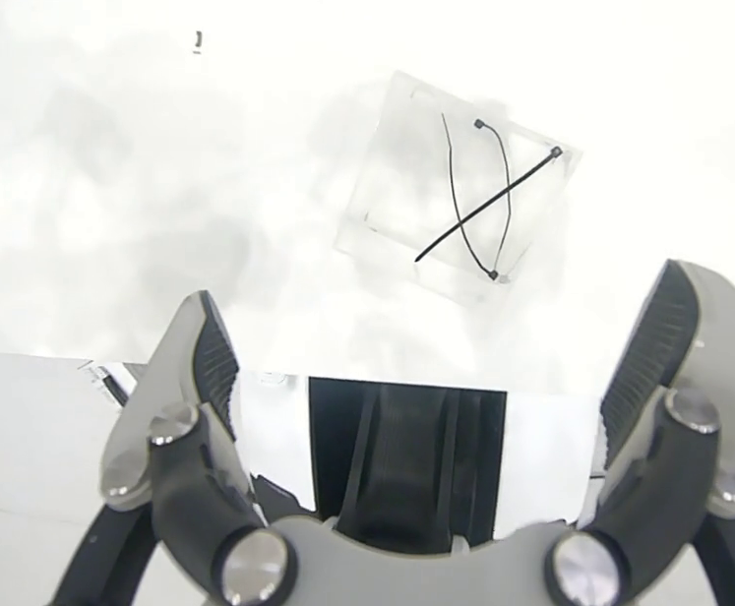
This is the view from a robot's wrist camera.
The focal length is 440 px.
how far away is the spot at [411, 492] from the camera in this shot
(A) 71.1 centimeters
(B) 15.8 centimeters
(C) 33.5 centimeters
A
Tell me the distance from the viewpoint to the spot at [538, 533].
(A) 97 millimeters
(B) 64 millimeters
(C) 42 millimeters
B
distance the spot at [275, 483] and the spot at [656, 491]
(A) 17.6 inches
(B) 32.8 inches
B
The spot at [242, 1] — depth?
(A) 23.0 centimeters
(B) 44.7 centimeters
A
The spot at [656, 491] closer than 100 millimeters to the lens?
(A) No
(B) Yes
B
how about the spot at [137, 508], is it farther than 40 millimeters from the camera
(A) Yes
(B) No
A
